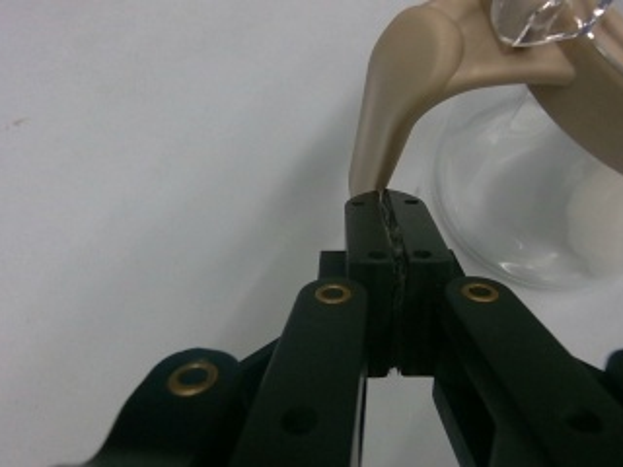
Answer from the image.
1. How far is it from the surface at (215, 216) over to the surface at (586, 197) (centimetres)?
It comes to 13.7 cm.
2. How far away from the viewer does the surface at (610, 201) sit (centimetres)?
The depth is 14.7 cm.
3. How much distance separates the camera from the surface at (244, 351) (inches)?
5.5 in from the camera.
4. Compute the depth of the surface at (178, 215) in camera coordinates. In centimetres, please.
Looks like 15.7 cm.
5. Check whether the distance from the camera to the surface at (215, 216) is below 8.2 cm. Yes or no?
No.
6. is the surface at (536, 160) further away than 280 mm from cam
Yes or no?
No.
